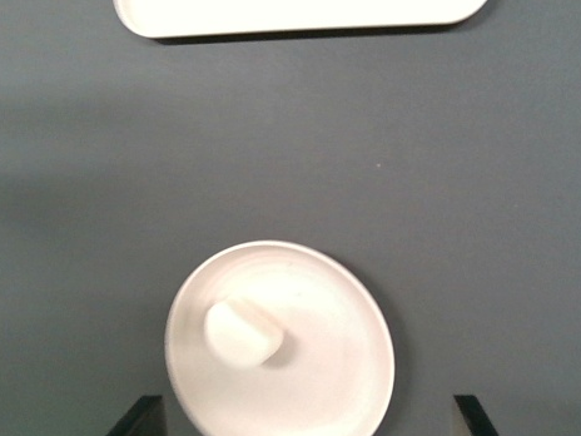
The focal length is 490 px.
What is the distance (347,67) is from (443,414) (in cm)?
29.4

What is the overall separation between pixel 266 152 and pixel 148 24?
0.488 feet

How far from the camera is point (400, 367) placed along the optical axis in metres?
0.394

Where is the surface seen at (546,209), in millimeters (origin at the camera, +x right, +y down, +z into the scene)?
(192, -6, 348)

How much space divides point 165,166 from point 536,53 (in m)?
0.312

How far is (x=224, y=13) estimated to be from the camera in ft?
1.329

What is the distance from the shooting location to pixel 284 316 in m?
0.413

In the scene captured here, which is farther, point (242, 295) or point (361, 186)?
point (242, 295)

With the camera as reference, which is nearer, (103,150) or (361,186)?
(361,186)

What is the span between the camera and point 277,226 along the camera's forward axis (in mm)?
414

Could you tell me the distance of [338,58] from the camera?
38.4 centimetres

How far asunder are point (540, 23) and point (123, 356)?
1.500 feet

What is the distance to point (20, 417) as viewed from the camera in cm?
52.2

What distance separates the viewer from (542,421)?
36.2 centimetres

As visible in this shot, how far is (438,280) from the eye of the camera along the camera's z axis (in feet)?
1.239

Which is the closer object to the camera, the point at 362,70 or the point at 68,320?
the point at 362,70

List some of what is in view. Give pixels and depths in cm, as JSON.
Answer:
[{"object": "plate", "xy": [316, 415], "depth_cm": 41.0}]

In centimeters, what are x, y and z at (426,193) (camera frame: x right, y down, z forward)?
(10.7, -1.9, 37.4)
